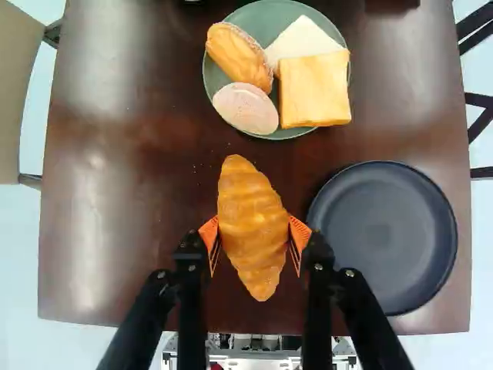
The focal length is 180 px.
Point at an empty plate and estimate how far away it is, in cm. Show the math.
Pixel: (384, 235)
Opposite edges: (333, 176), (445, 282)
Size in pixels = √((445 - 333)² + (282 - 176)²) = 154 px
Physical size ≈ 25.7 cm
Distance = focal length · physical size / size in pixels = 180 · 25.7 / 154 = 30.0 cm
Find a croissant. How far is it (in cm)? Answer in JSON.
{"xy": [253, 223], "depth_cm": 15.2}
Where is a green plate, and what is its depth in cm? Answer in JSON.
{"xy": [270, 23], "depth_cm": 33.3}
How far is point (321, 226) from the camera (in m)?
0.315
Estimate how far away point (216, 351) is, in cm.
52.1
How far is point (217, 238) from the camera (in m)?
0.166
